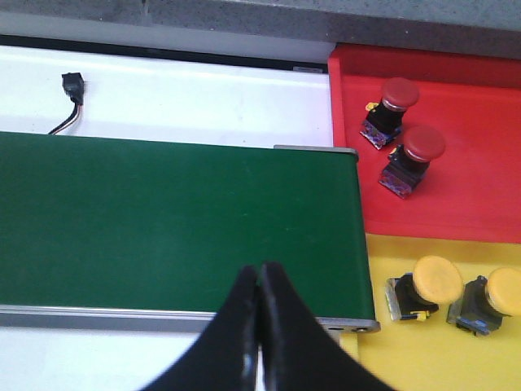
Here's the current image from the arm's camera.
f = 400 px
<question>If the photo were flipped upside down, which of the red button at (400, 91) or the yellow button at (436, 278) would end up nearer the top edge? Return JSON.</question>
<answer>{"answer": "the yellow button"}</answer>
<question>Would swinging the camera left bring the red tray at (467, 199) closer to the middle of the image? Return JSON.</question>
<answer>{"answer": "no"}</answer>
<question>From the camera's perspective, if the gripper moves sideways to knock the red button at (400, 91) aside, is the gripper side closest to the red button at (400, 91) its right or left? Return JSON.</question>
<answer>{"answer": "right"}</answer>
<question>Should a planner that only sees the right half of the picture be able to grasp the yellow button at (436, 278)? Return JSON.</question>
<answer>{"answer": "yes"}</answer>
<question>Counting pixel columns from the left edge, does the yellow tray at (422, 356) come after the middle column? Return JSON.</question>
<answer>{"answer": "yes"}</answer>
